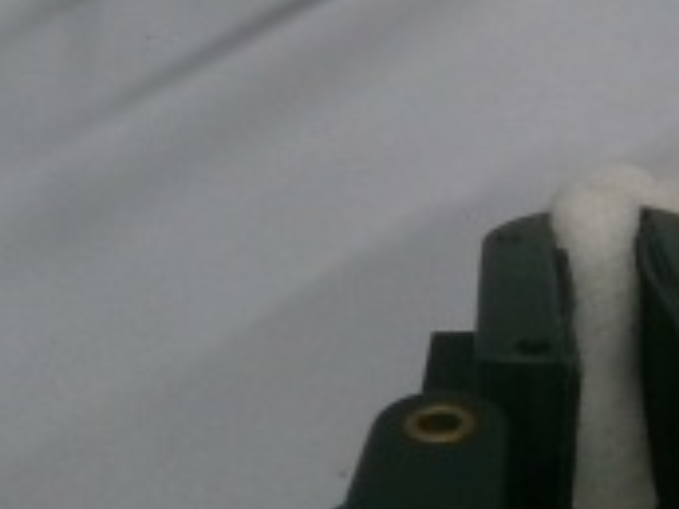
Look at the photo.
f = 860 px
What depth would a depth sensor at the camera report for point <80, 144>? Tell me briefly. The photo places point <80, 144> at a depth of 128 mm.
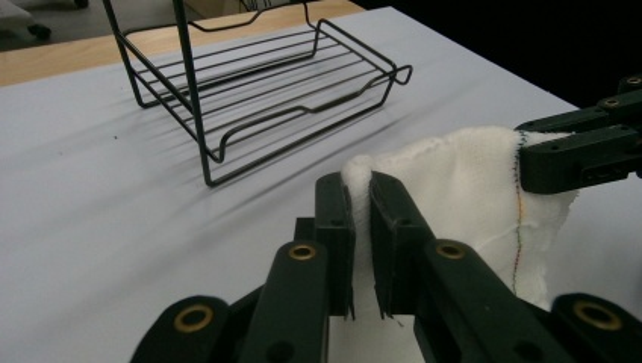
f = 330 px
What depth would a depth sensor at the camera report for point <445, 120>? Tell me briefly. The photo places point <445, 120> at a depth of 342 mm.
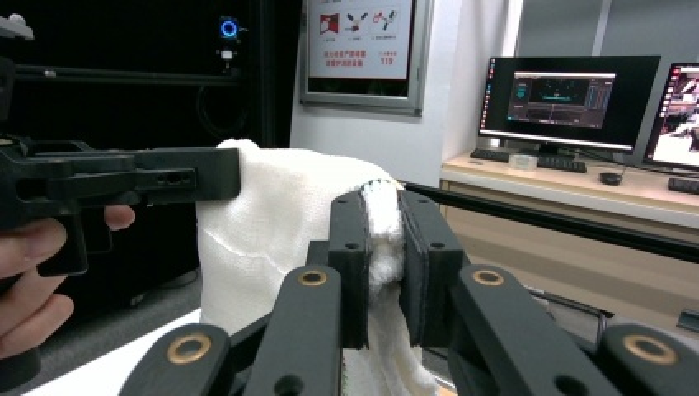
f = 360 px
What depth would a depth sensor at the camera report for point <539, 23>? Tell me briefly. The photo places point <539, 23> at a depth of 1659 mm.
